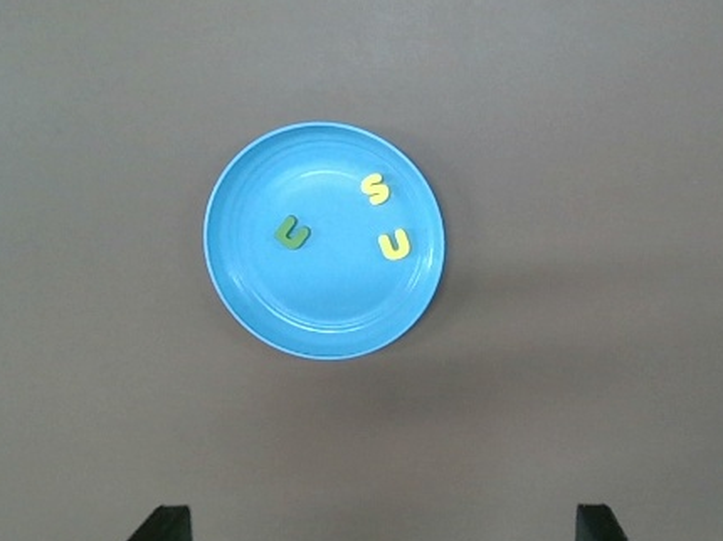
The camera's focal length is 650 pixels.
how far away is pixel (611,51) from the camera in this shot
50.2 centimetres
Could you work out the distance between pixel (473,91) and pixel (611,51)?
11.4 centimetres
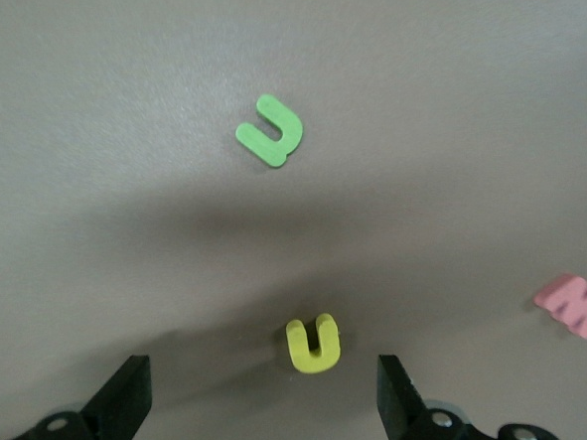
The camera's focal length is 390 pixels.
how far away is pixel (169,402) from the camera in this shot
17.8 centimetres
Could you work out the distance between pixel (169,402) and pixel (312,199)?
11.6 centimetres
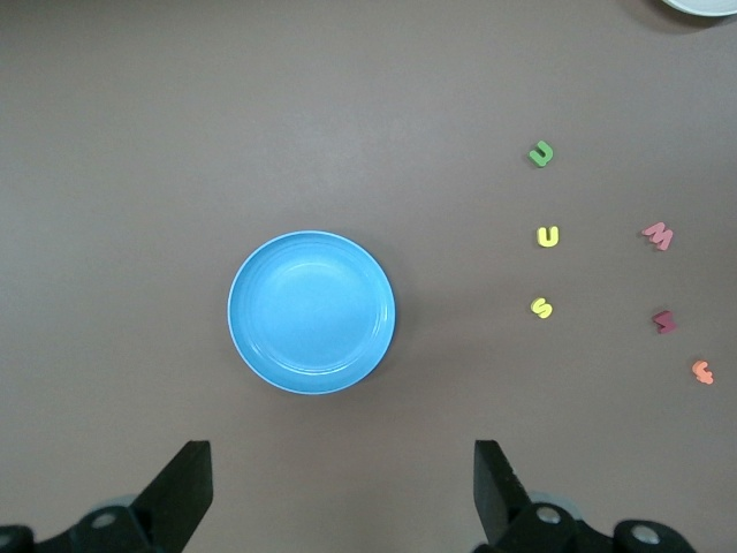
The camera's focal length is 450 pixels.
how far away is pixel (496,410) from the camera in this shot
57.4 centimetres
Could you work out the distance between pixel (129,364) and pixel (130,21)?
40.5 centimetres
